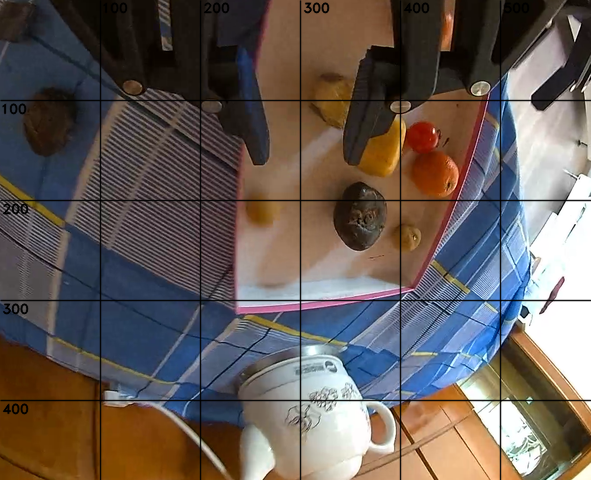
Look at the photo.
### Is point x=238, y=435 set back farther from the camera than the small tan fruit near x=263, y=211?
yes

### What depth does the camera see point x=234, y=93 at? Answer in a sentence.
I'd estimate 7.2 cm.

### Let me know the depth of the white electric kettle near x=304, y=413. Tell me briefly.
23.7 cm from the camera.

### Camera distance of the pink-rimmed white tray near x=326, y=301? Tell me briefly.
Approximately 23.3 cm.

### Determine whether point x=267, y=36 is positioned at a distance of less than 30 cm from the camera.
yes

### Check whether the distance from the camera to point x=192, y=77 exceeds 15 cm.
no

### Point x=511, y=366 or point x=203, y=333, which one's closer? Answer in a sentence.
Point x=203, y=333 is nearer the lens.

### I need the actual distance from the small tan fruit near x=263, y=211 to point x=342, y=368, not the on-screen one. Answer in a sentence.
It comes to 24.1 cm.

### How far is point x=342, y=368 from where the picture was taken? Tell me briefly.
About 31.4 cm from the camera.

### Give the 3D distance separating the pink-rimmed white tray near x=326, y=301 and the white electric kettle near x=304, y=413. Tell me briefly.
12.7 cm

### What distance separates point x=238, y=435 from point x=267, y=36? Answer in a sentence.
The distance is about 50.0 cm.

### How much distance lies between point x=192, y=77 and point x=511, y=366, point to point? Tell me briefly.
Roughly 451.9 cm in a straight line.

